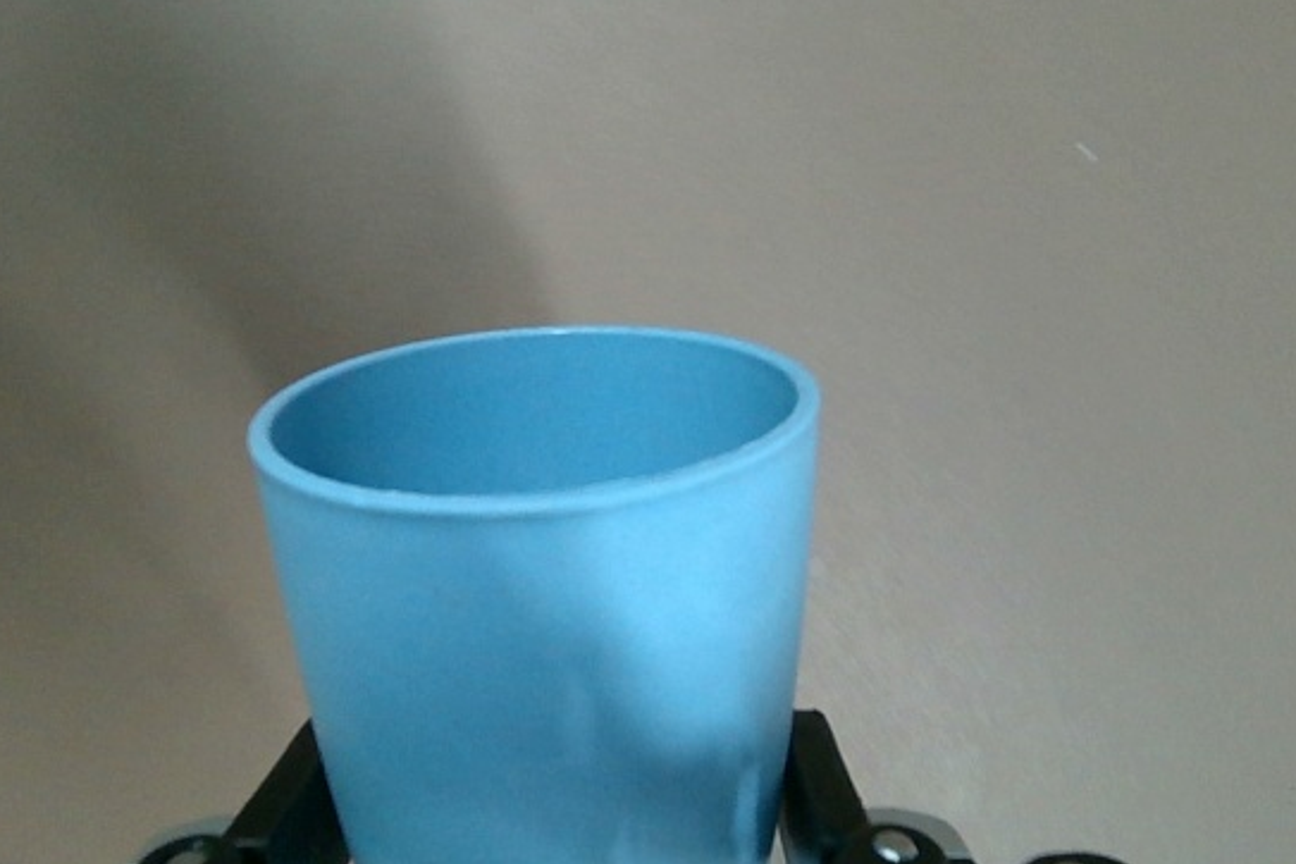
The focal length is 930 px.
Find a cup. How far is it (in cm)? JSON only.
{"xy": [540, 528], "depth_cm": 9.5}
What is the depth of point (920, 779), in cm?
31.0
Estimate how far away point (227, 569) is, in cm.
29.6
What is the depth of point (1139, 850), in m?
0.315
